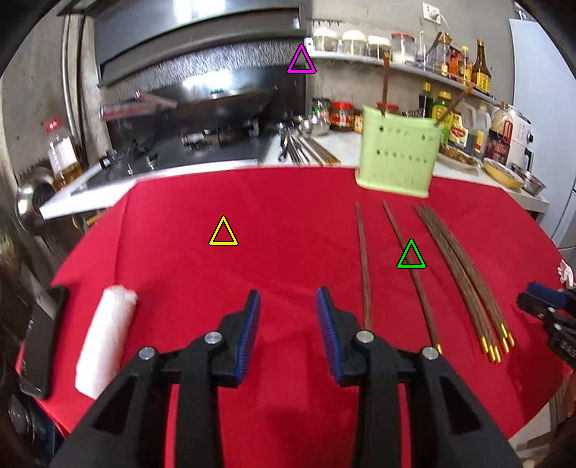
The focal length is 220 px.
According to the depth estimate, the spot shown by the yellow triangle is 0.28 metres from the camera.
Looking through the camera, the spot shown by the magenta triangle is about 0.59 metres away.
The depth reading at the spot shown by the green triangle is 0.24 metres.
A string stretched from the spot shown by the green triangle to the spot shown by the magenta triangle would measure 0.76 metres.
